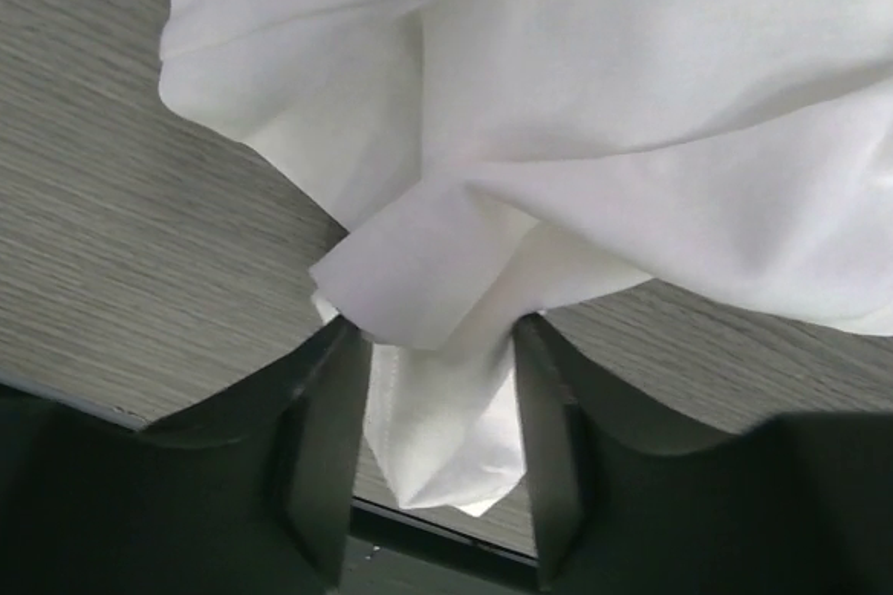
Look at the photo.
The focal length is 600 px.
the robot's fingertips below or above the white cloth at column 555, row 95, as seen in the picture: Below.
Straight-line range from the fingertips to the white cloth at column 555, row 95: 6cm.
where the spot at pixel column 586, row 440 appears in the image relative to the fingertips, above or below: Below.
